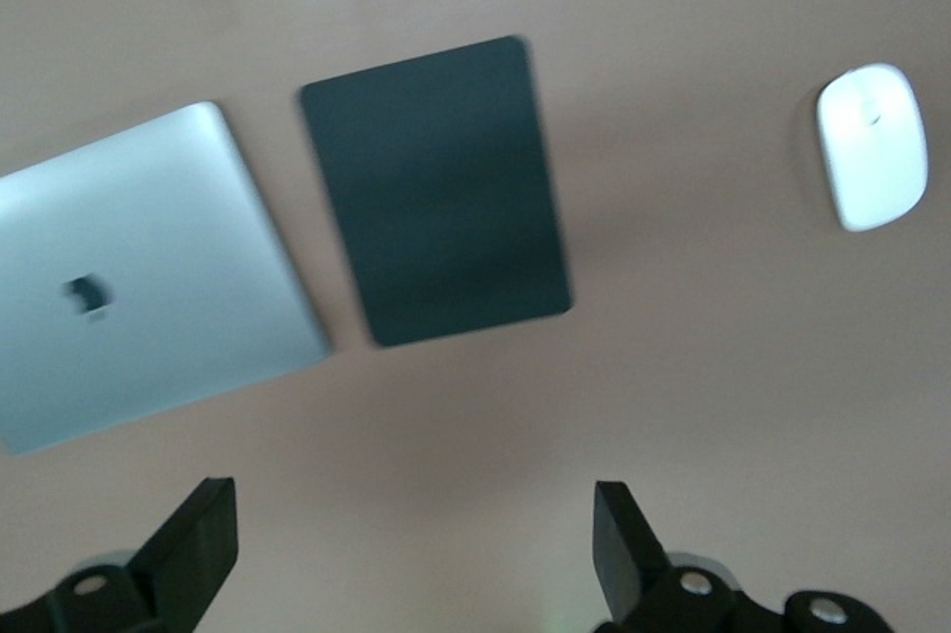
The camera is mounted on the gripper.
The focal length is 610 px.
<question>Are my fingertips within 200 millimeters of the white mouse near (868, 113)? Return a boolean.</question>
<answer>False</answer>
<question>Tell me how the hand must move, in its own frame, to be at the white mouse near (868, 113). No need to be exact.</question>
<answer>Right: 286 millimeters, up: 142 millimeters, forward: 250 millimeters.</answer>
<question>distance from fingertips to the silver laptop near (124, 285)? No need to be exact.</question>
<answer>About 382 millimeters.</answer>
